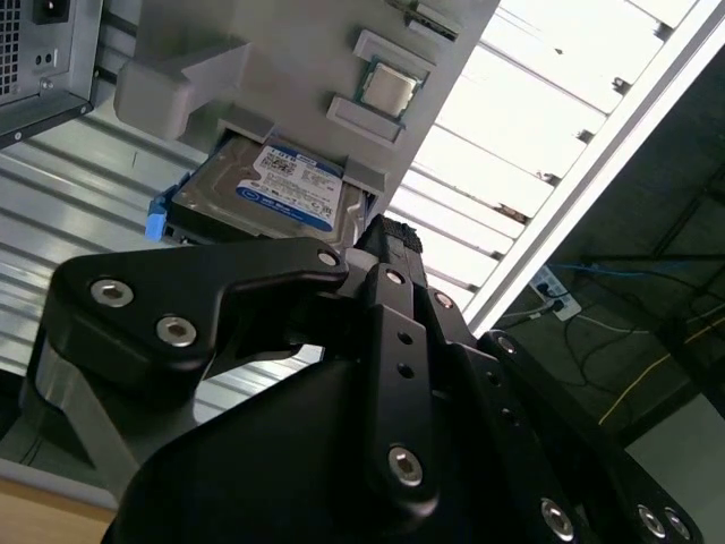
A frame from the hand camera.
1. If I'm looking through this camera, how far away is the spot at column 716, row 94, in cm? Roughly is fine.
around 108 cm
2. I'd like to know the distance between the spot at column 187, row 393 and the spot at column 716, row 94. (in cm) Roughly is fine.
around 142 cm
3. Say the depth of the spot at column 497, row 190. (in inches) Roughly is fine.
around 15 in
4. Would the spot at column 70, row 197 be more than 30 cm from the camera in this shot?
yes
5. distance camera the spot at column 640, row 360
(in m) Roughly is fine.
around 1.52 m
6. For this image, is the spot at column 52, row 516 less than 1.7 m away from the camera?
yes
